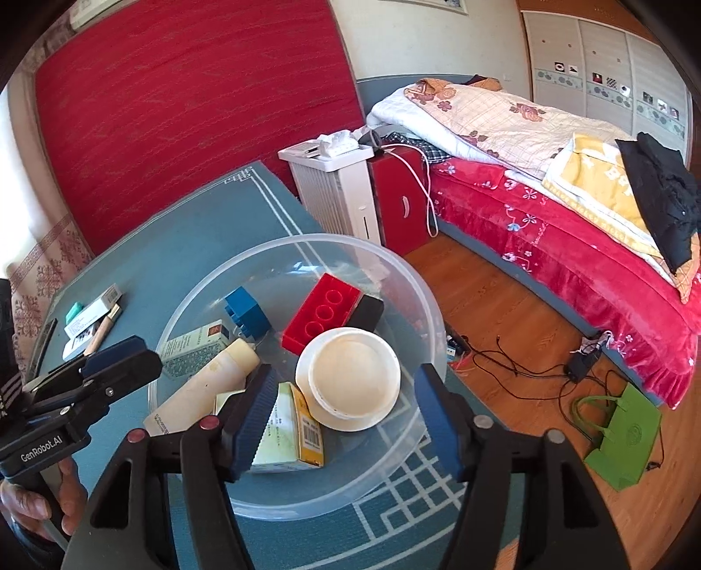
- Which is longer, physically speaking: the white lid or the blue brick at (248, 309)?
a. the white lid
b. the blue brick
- a
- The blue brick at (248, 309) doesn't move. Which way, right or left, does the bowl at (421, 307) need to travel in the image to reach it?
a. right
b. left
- b
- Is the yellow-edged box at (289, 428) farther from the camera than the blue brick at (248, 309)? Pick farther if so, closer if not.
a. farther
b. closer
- b
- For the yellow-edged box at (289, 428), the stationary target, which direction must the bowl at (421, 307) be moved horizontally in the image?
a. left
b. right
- a
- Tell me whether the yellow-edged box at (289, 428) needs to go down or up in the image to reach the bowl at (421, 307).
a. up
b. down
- a
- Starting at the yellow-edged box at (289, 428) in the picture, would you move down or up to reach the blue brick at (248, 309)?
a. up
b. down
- a
